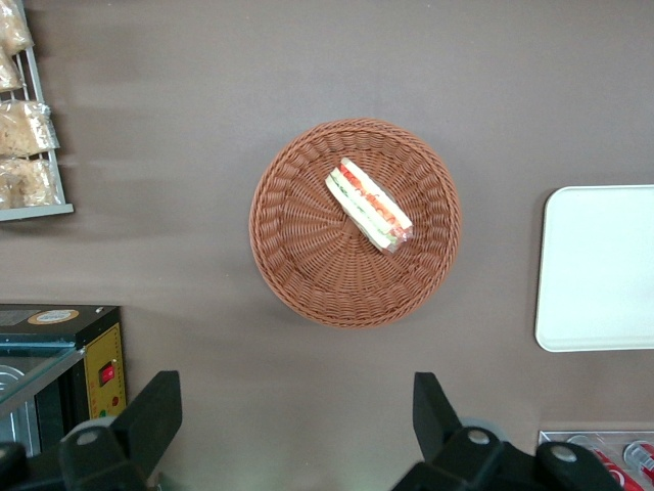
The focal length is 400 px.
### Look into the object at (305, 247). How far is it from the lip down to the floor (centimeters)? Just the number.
5

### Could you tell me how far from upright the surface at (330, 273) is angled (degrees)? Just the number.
89

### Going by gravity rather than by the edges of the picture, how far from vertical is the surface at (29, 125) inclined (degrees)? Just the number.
81

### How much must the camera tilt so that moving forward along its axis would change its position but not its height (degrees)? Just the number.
80

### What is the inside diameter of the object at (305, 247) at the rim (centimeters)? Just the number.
27

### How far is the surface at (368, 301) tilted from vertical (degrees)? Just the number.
44

